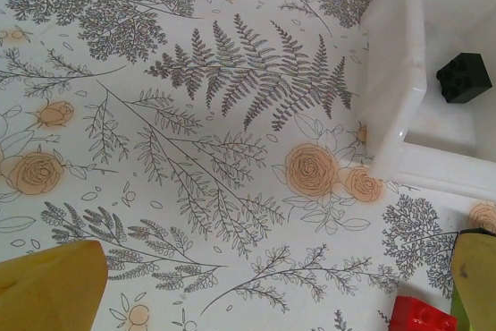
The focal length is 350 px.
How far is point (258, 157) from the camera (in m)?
0.245
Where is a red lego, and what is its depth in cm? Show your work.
Position in the image: (416, 321)
Edge pixels: (390, 318), (455, 318)
Size in the image = 455 - 390 = 65 px
Physical size ~ 3.8 cm
Distance from the camera = focal length * physical size / size in the image = 350 * 3.8 / 65 = 20.5 cm
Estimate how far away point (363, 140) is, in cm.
26.9
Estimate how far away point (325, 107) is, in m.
0.273
